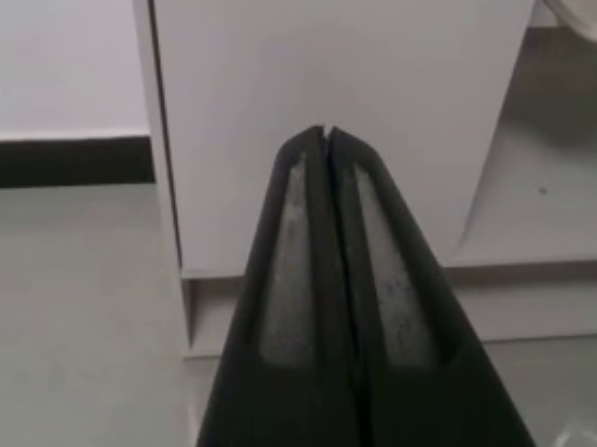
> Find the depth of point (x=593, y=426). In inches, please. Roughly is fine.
29 in
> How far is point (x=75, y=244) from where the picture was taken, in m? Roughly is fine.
0.85 m
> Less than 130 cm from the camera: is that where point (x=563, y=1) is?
yep
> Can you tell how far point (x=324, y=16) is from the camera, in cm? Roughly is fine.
46 cm
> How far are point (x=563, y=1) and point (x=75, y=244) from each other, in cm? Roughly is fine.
60 cm
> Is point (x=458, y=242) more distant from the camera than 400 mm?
yep
